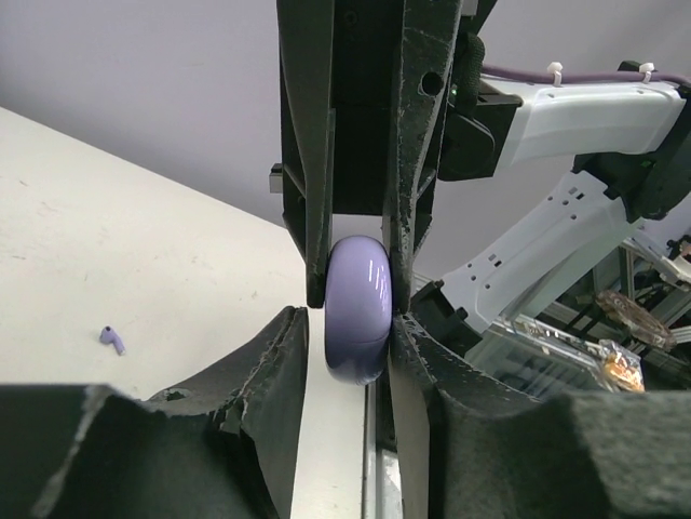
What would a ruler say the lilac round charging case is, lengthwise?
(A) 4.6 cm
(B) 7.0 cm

A

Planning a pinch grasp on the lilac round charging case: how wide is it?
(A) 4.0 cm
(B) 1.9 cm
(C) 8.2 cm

B

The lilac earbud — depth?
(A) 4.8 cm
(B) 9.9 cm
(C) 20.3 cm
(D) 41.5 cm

D

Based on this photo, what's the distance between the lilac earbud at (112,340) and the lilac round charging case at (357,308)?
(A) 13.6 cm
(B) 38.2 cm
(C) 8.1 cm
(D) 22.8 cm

B

